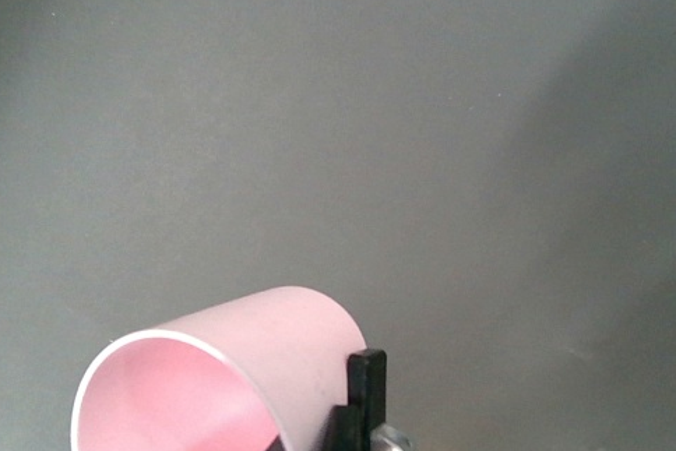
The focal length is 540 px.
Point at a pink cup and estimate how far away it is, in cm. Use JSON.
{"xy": [194, 393], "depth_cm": 19.5}
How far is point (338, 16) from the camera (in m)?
0.484
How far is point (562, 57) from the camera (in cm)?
47.9
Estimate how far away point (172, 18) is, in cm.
49.8
